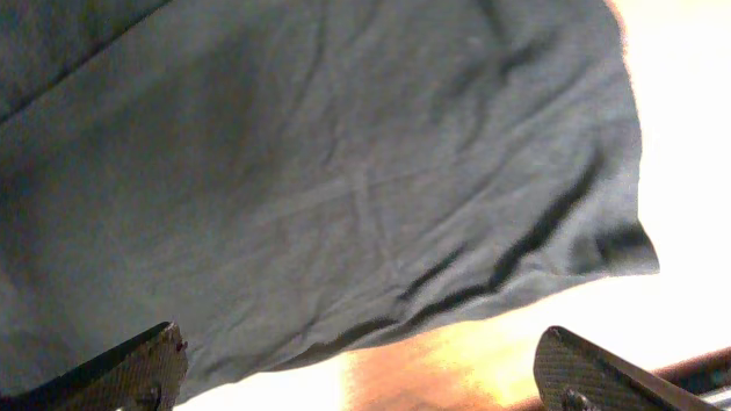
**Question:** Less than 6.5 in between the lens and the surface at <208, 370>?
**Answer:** no

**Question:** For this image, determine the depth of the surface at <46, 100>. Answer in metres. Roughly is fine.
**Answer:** It's about 0.26 m away.

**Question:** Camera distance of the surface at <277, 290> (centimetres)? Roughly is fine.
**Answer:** I'd estimate 28 cm.

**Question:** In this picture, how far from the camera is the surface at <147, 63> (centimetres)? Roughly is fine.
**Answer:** Roughly 24 cm from the viewpoint.

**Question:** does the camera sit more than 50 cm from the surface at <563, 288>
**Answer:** no

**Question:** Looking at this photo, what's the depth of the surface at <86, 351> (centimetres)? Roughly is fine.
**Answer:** It's roughly 33 cm from the lens.

